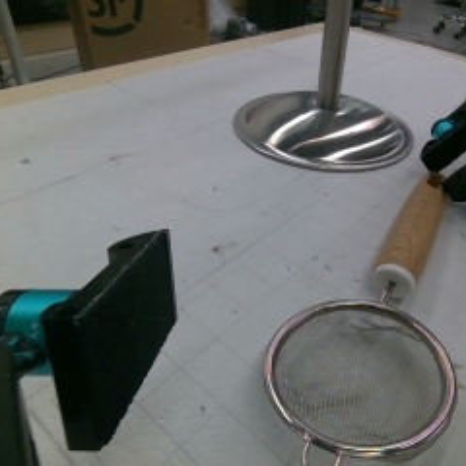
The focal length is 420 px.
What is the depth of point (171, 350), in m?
0.171
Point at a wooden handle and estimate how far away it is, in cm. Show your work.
Location: (414, 228)
Edges: (392, 225), (433, 243)
Size in the image = √((433 − 392)² + (243 − 225)²) = 45 px
Real size ≈ 2.4 cm
Depth = focal length × real size ÷ size in the image = 420 × 2.4 ÷ 45 = 22.4 cm
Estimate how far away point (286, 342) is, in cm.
17.7
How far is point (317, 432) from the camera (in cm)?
14.8
